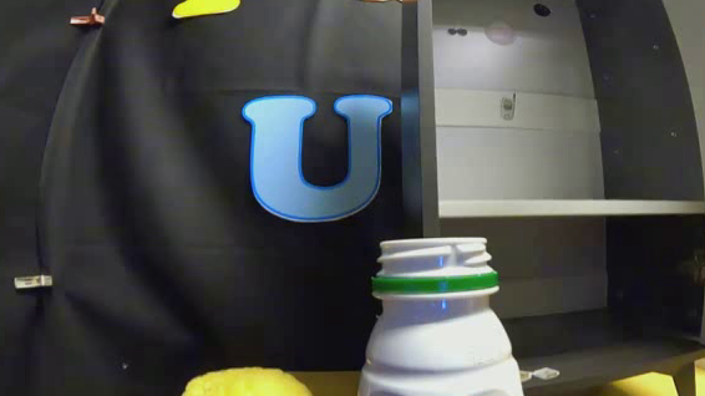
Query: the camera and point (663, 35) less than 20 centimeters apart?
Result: No
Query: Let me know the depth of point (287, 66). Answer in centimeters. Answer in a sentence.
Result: The distance from the camera to point (287, 66) is 81.8 centimeters.
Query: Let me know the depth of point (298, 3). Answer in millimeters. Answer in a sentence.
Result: Point (298, 3) sits 843 millimeters from the camera.
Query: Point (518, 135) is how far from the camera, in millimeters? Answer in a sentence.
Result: Measured from the camera, point (518, 135) is 617 millimeters away.
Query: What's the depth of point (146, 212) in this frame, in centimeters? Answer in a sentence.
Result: The distance between the lens and point (146, 212) is 76.0 centimeters.
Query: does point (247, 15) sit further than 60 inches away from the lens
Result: No
